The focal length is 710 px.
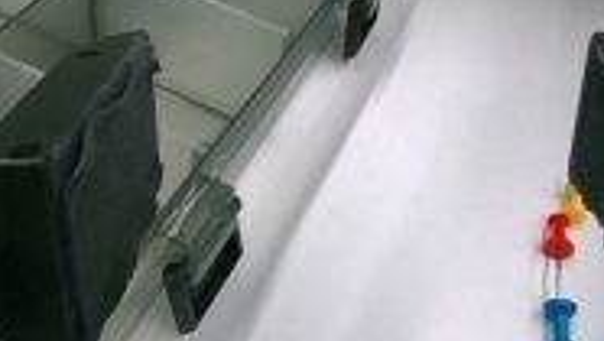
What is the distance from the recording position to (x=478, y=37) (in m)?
0.281

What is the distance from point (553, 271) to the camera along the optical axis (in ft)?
0.695

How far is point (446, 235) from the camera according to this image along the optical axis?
0.213 meters

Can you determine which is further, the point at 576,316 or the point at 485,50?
the point at 485,50

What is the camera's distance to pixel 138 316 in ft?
0.575

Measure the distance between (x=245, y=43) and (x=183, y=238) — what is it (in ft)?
0.225

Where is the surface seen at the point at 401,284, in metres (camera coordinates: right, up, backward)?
(0.028, -0.031, -0.200)

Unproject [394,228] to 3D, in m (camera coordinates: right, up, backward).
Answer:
(0.028, -0.017, -0.212)

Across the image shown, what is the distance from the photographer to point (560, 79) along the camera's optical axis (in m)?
0.273

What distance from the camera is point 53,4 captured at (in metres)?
0.195

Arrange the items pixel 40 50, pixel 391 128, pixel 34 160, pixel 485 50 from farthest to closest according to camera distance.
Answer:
1. pixel 485 50
2. pixel 391 128
3. pixel 40 50
4. pixel 34 160

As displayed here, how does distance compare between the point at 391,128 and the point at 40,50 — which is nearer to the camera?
the point at 40,50

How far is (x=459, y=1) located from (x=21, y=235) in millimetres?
256

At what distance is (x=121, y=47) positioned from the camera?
0.094 meters

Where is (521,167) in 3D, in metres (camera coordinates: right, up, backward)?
(0.074, 0.001, -0.238)

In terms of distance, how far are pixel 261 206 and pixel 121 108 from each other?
12.4 cm

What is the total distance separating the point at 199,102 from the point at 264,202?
1.65 inches

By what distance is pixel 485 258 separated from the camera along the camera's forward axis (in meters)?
0.211

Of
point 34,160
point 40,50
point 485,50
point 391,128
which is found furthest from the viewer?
point 485,50

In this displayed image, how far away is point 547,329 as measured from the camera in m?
0.199

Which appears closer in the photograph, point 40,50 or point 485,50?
point 40,50

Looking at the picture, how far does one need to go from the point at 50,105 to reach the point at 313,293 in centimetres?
12.3
